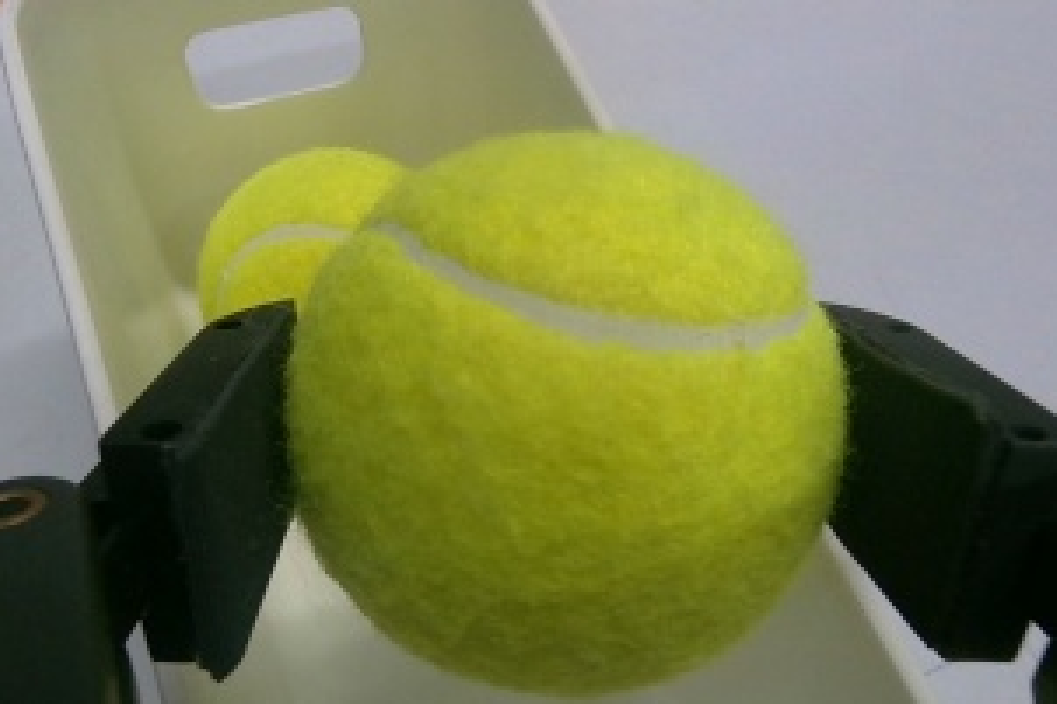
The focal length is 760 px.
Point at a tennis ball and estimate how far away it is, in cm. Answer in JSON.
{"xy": [568, 373], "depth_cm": 7.5}
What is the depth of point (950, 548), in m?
0.08
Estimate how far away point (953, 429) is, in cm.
8.1
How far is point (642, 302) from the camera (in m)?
0.08
